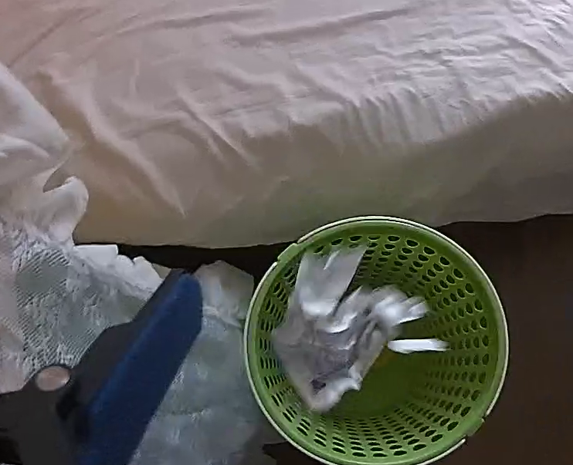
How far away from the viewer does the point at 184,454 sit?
0.44 m

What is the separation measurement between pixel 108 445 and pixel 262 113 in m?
0.52

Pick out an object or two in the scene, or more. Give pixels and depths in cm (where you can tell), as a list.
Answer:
- crumpled silvery wrapper (342, 329): 50.7 cm
- green perforated bin (377, 345)

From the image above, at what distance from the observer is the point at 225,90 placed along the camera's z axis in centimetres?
58.1

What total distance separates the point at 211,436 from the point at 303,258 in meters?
0.23

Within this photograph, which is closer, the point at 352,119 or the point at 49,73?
the point at 352,119

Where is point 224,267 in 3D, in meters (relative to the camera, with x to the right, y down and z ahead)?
(-0.082, 0.048, 0.623)

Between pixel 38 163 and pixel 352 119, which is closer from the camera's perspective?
pixel 38 163

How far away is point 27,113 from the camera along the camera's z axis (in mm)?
264

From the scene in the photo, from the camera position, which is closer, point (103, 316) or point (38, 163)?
point (38, 163)

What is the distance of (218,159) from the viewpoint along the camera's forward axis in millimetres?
562

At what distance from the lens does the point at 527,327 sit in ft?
3.15

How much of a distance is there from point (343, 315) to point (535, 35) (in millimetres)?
492

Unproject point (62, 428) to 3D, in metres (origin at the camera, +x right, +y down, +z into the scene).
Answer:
(-0.039, 0.034, 0.070)

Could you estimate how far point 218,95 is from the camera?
580 millimetres

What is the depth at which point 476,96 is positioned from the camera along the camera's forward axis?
0.55 meters

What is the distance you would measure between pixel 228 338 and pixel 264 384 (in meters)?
0.10

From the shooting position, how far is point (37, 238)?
11.50 inches
